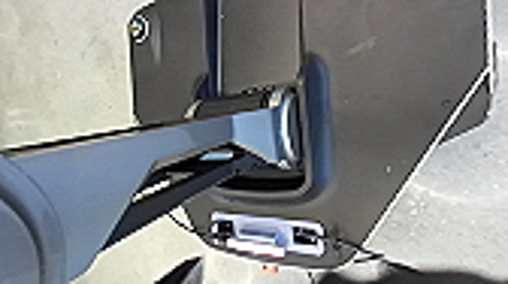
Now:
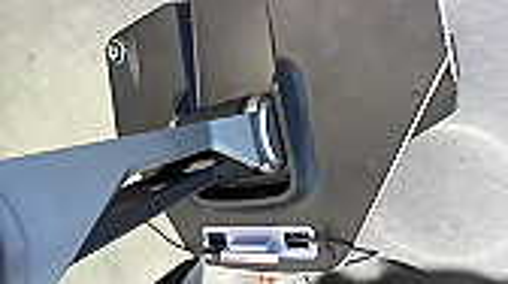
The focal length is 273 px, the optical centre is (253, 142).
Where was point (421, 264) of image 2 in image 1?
[424, 267]
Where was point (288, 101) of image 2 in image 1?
[312, 97]
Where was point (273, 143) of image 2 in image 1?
[292, 140]
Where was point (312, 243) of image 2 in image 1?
[321, 240]
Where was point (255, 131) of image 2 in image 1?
[276, 126]
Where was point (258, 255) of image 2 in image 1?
[264, 246]
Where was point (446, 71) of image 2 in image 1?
[483, 81]
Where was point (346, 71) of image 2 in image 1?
[376, 71]
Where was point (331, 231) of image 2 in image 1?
[340, 231]
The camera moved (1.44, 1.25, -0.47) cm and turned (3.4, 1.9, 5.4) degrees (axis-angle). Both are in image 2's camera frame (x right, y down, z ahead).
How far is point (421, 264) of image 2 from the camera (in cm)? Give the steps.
In image 1: (424, 267)
Lens distortion: small
Without the rotation = (424, 267) rotated by (-3.4, -1.9, -5.4) degrees = (428, 268)
Parallax in x = 428 − 421 = 7 px, too small to triangulate
Depth by eye ≈ 65.6 cm
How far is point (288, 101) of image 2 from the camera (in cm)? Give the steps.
In image 1: (312, 97)
Lens distortion: small
Without the rotation = (312, 97) rotated by (-3.4, -1.9, -5.4) degrees = (298, 109)
Parallax in x = 298 − 288 = 10 px
Pixels from centre = 298 − 253 = 45 px
Depth = (focal length × move right − pixels from centre × move ahead) / parallax = (273 × 1.44 − 45 × (-0.47)) / 10 = (393.12 − (-21.15)) / 10 = 414.27 / 10 = 41.4 cm
